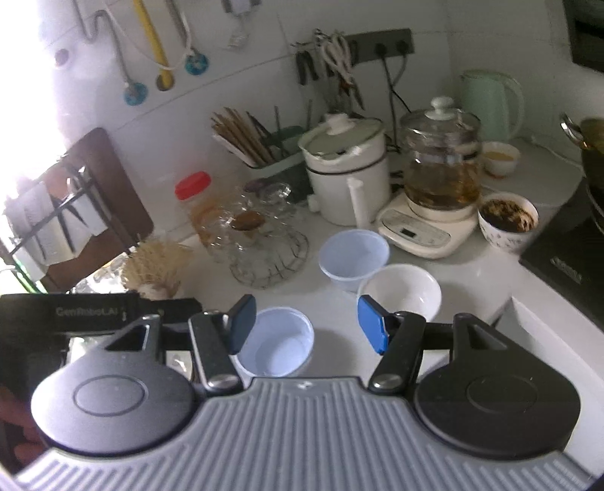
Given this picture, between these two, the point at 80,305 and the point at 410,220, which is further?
the point at 410,220

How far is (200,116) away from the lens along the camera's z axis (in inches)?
22.85

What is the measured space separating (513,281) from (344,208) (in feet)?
1.145

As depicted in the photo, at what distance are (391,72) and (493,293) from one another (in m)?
0.672

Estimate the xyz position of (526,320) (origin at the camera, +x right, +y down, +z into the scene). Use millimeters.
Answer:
(342, 134, 320)

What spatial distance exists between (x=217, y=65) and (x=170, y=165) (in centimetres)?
26.3

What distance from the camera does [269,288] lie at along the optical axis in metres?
0.505

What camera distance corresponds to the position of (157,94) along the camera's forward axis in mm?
513

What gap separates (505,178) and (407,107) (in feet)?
1.274

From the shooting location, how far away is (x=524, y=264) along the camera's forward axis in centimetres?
37.2

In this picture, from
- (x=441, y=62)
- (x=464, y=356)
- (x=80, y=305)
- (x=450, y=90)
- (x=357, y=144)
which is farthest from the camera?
(x=450, y=90)

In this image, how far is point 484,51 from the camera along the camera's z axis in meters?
0.633

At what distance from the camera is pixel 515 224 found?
0.426 meters

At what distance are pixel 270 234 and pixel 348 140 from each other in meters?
0.218

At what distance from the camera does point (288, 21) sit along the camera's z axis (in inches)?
21.16

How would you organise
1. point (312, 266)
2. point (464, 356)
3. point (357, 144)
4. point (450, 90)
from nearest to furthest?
point (464, 356), point (357, 144), point (312, 266), point (450, 90)

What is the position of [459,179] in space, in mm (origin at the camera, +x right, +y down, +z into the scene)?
(253, -90, 407)

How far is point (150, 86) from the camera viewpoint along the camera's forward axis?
49.6cm

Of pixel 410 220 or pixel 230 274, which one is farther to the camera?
pixel 230 274

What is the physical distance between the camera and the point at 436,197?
44.0cm

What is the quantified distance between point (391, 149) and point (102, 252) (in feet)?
2.745

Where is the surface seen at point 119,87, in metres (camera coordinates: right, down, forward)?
(-0.422, -0.332, 0.460)

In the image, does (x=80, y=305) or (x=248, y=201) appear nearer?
(x=80, y=305)
